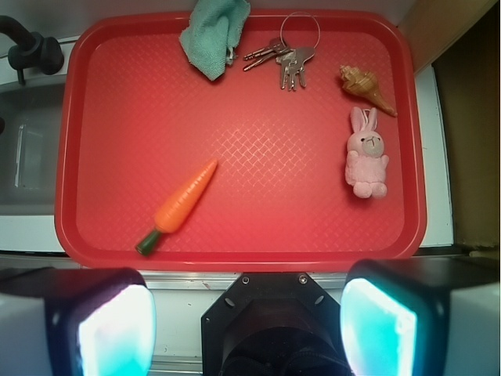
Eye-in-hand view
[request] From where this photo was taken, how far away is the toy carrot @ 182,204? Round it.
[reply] around 28 cm
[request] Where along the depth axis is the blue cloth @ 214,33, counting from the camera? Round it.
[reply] around 29 cm
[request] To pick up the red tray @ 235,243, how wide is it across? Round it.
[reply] around 27 cm
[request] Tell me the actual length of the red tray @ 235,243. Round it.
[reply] around 42 cm
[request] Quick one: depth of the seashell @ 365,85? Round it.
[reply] around 28 cm
